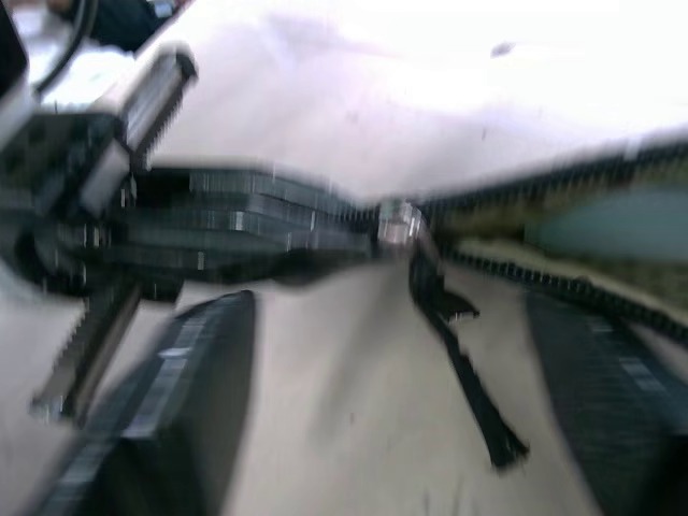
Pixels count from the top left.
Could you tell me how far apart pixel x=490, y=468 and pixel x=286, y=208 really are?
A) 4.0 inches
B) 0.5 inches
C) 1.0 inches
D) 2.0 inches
A) 4.0 inches
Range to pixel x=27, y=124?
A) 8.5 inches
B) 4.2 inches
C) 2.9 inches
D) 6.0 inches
B) 4.2 inches
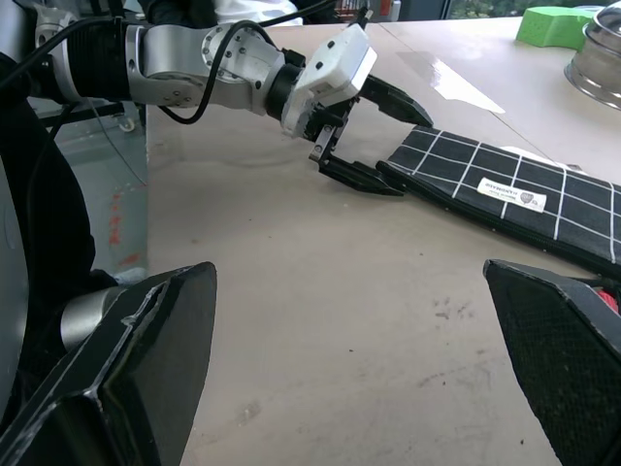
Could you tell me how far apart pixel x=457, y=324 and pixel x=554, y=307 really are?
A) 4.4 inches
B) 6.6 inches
B) 6.6 inches
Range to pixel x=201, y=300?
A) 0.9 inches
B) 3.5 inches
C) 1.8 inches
B) 3.5 inches
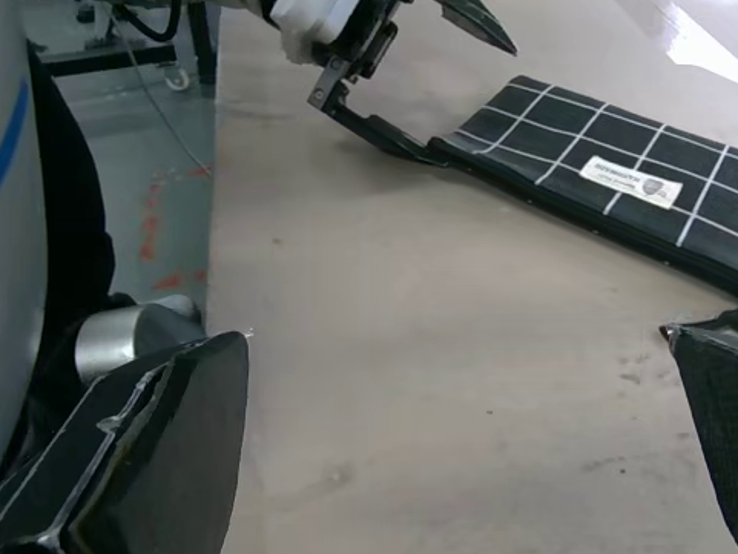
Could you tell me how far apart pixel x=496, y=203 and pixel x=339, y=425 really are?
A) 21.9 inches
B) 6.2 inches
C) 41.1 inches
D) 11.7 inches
B) 6.2 inches
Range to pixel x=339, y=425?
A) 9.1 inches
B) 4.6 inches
A) 9.1 inches
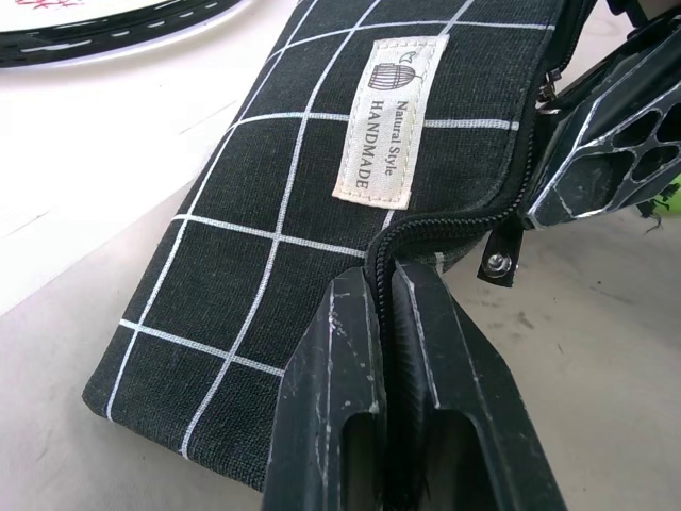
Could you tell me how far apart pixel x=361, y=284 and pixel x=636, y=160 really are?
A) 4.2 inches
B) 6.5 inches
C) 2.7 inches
C) 2.7 inches
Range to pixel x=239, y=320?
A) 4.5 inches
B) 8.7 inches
A) 4.5 inches
